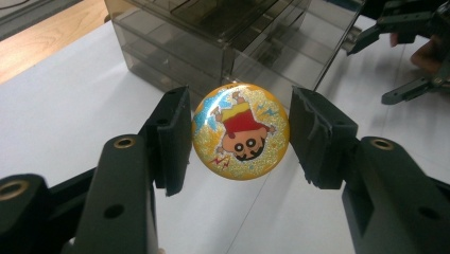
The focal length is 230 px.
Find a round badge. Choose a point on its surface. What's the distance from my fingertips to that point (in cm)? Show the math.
Where the fingertips would meet: pixel (235, 117), depth ≈ 10.8 cm
Round badge: pixel (239, 122), depth ≈ 9.4 cm
Ahead = object depth − fingertip depth = 9.4 − 10.8 = -1.4 cm
Right of the fingertips ≈ 0.1 cm
Down from the fingertips ≈ 0.3 cm
Distance = √(ahead² + right² + down²) = √((-1.4)² + 0.1² + 0.3²) = 1.4 cm
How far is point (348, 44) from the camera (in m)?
0.29
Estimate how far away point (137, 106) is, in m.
0.26
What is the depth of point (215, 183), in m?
0.22
